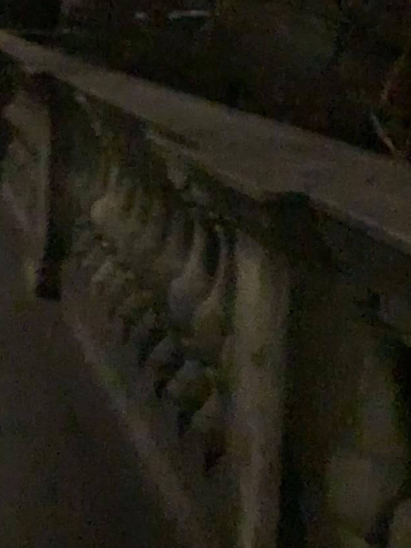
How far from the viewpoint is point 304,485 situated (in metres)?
1.91

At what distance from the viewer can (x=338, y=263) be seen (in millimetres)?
1724

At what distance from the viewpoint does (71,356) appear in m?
4.06

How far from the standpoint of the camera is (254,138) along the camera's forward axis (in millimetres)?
2083

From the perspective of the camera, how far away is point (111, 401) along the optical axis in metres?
3.49

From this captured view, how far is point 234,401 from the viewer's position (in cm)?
197

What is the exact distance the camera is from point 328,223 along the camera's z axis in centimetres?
167

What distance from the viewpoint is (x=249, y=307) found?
189 cm
